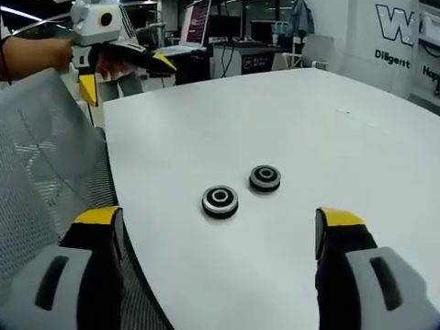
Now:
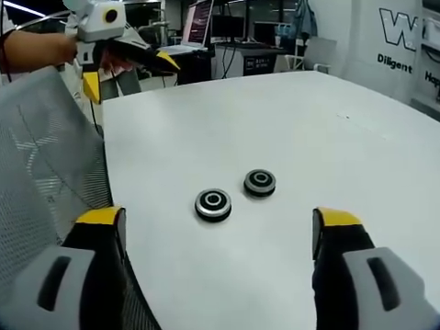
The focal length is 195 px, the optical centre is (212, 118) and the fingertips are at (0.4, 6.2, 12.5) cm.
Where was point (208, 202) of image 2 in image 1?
[214, 199]
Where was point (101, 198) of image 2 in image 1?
[106, 199]
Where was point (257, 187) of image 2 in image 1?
[263, 183]
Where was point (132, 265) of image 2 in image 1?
[139, 264]
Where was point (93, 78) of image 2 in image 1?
[89, 81]
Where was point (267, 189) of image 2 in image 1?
[272, 185]
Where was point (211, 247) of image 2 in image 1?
[218, 244]
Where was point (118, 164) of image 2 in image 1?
[121, 165]
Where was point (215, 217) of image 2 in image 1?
[222, 214]
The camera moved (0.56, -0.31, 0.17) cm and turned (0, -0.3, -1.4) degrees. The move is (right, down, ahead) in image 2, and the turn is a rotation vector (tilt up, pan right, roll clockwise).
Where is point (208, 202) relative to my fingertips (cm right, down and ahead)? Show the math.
Match in image 1: (214, 199)
Lens distortion: small
Without the rotation = (214, 199) rotated by (0, 0.3, 1.4) degrees = (213, 199)
Shift in x = 213 - 208 = 5 px, too small to triangulate
Depth by eye ≈ 21.1 cm
Right of the camera ≈ -0.5 cm
Down from the camera ≈ 9.7 cm
From the fingertips = (right, down, depth) - fingertips = (-0.5, 9.7, 21.1) - (0.4, 6.2, 12.5) = (-0.9, 3.5, 8.6) cm
Between the fingers? no
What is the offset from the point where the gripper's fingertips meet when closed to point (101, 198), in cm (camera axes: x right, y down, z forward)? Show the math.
Match in image 1: (106, 199)
Lens distortion: too large to triangulate
Depth by eye ≈ 23.6 cm
Right of the camera ≈ -16.4 cm
Down from the camera ≈ 11.7 cm
From the fingertips = (right, down, depth) - fingertips = (-16.4, 11.7, 23.6) - (0.4, 6.2, 12.5) = (-16.8, 5.5, 11.1) cm
Between the fingers? no
